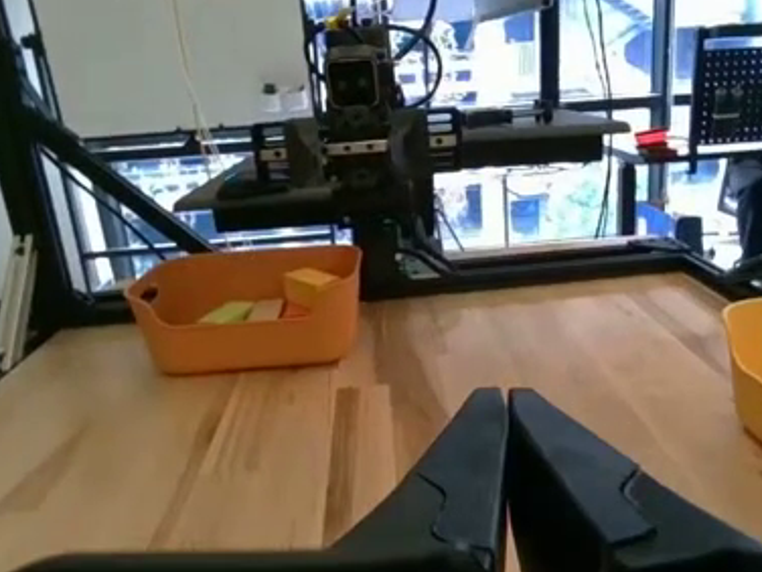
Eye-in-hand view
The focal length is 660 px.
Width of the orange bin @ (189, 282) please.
roughly 190 millimeters
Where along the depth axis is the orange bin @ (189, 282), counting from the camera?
roughly 672 millimeters
